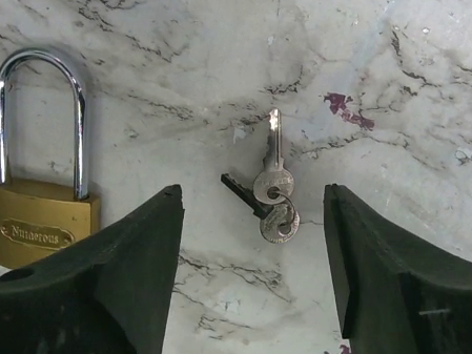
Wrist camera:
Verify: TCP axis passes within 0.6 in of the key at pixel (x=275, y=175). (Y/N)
N
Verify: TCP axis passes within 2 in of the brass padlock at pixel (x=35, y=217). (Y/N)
N
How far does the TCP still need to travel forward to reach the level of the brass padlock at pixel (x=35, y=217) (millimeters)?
19 mm
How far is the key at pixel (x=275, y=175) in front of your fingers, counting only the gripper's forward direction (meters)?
0.032 m
